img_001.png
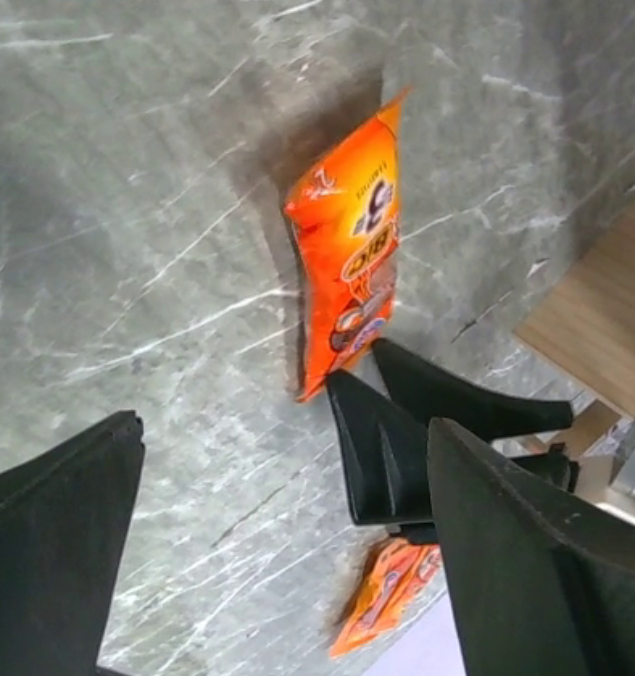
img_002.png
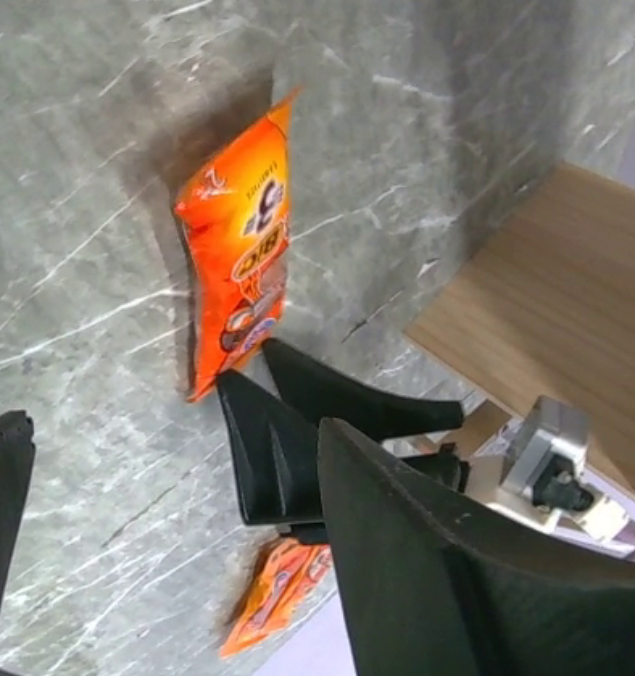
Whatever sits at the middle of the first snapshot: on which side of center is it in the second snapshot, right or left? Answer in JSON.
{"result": "left"}
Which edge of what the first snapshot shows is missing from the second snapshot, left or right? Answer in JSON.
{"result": "left"}
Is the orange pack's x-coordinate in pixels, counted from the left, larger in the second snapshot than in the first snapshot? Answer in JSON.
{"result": "no"}
